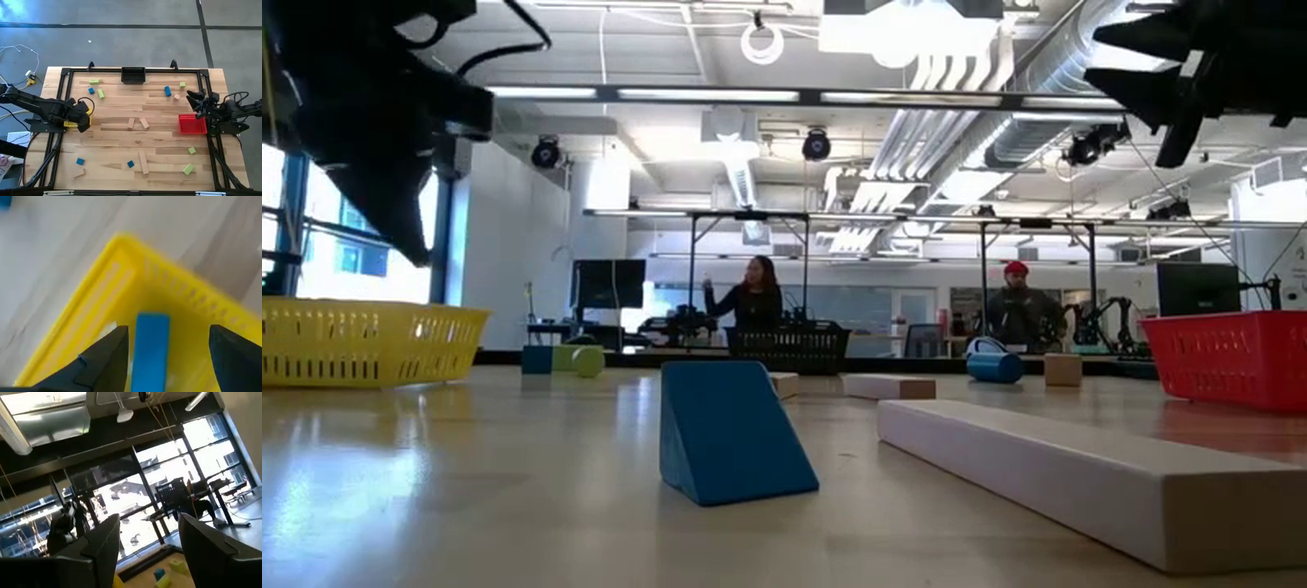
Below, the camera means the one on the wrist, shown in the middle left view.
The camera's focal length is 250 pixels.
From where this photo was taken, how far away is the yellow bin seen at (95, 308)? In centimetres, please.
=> 17.5
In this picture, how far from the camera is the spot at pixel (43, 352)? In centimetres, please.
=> 14.8
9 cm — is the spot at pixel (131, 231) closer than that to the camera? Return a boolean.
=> false
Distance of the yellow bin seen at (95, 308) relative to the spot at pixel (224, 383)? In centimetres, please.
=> 10.8
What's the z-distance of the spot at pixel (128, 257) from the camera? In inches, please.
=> 6.4
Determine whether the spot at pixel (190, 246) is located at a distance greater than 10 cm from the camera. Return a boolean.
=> true
